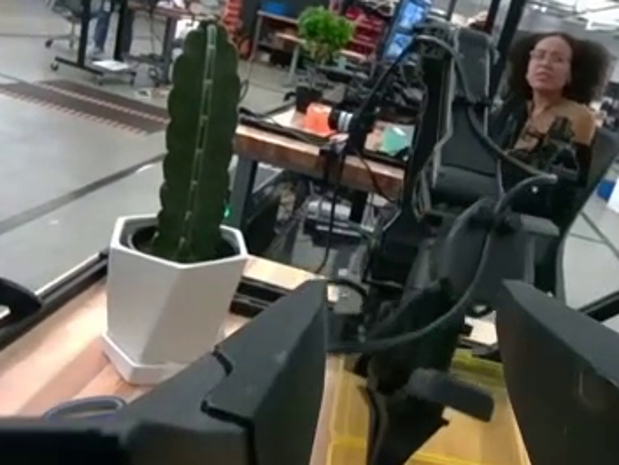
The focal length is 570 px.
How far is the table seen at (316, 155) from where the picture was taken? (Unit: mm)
1780
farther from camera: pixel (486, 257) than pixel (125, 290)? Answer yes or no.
No
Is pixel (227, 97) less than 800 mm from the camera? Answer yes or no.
Yes
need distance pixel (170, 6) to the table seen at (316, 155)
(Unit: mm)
4309
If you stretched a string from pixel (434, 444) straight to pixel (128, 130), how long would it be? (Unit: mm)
4569
